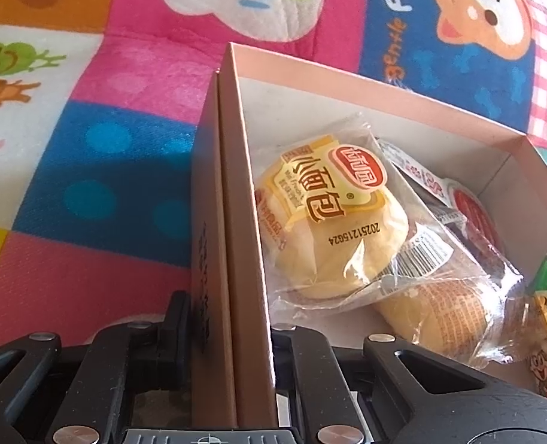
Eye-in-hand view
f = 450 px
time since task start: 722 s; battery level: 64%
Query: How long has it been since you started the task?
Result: 722 seconds
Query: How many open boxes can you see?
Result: Just one
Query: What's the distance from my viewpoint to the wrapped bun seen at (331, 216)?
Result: I'd say 15.3 cm.
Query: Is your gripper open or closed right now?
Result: It's open, with a side of the box between its fingers.
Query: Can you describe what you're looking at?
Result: An open pink box with a pale interior holds wrapped buns and other packaged items, on a colourful patterned cloth, with black gripper fingers in the foreground.
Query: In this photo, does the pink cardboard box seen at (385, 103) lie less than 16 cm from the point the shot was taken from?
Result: No.
